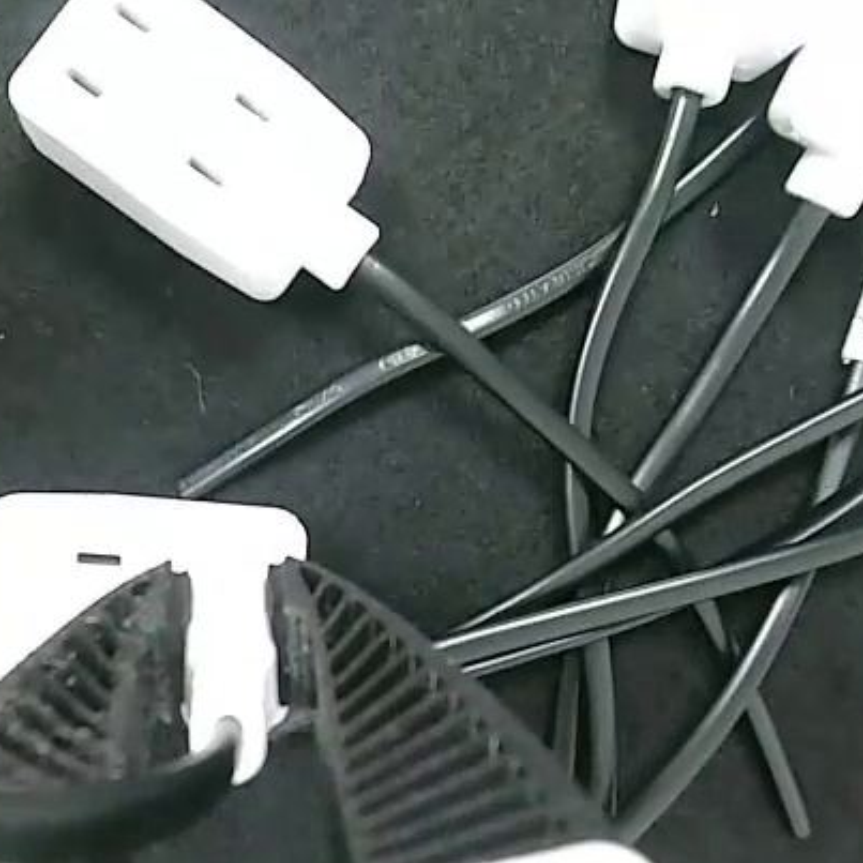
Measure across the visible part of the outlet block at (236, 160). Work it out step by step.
Real size ≈ 5.7 cm
Endpoints: (51, 24), (363, 254)
Size in the image = √((363 - 51)² + (254 - 24)²) = 388 px
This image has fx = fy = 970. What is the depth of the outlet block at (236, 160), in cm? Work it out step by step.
Depth = focal length × real size / size in the image = 970 × 5.7 / 388 = 14.2 cm
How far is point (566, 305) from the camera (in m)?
0.171
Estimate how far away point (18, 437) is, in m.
0.164
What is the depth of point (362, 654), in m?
0.110
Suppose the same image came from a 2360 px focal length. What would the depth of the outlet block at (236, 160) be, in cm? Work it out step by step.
Depth = focal length × real size / size in the image = 2360 × 5.7 / 388 = 34.7 cm
